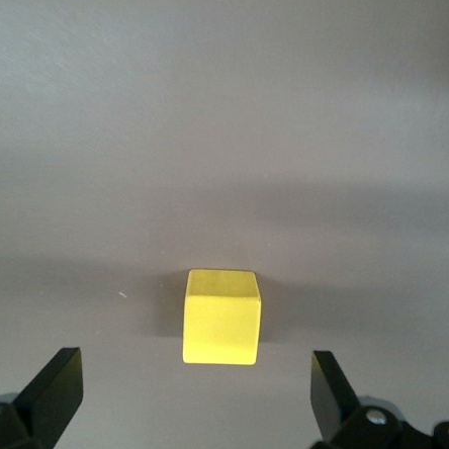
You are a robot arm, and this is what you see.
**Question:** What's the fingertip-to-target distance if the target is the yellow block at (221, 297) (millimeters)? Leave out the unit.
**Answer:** 90

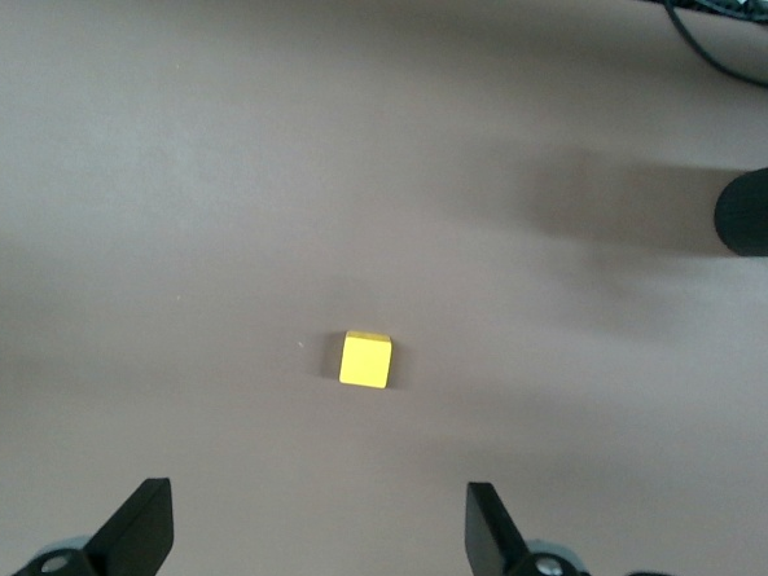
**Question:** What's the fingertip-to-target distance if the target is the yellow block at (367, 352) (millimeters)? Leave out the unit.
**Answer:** 365

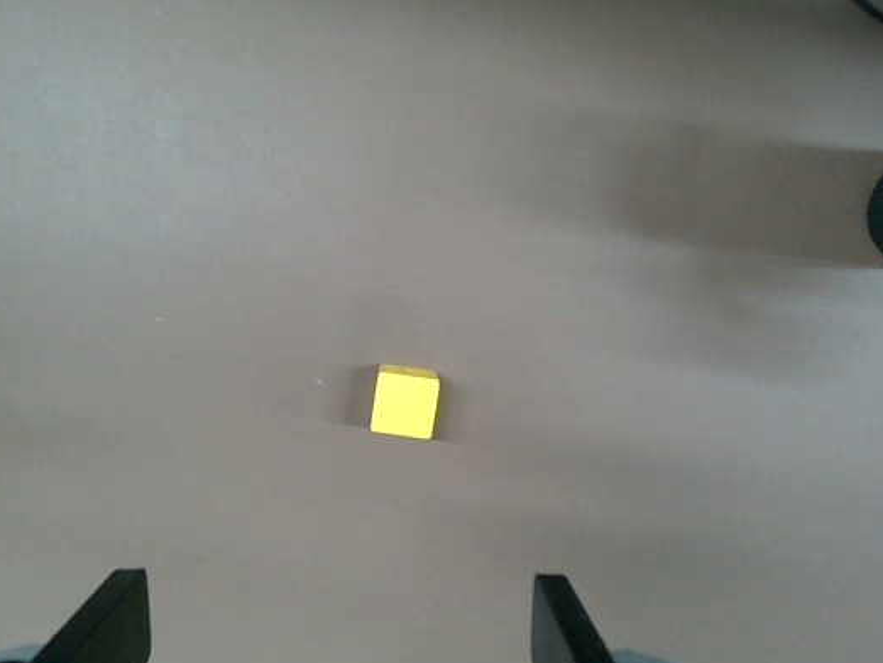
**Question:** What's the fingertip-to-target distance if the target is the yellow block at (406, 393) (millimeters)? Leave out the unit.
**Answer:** 361

